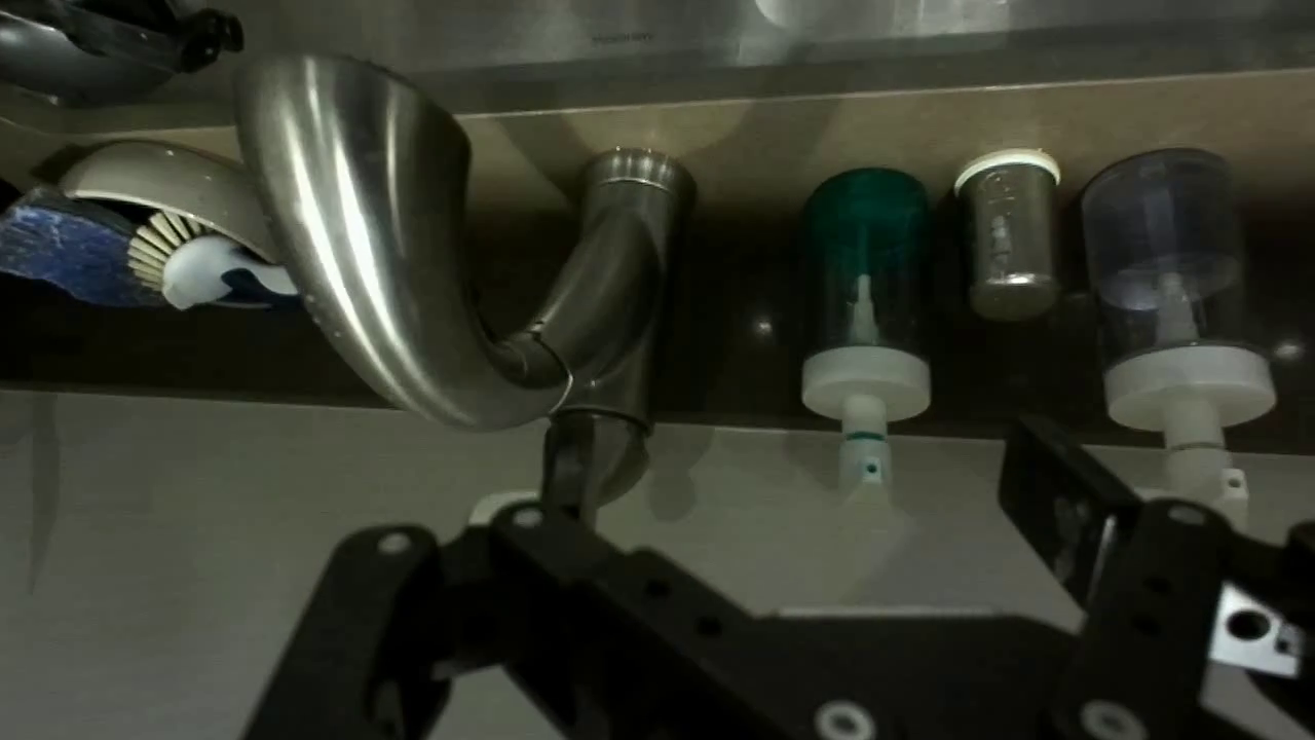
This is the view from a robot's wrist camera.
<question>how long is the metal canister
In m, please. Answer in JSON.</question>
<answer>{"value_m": 0.081}</answer>
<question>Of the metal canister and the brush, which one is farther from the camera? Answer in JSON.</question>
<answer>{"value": "brush"}</answer>
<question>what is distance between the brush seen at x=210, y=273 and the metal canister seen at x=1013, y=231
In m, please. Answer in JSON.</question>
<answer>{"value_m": 0.441}</answer>
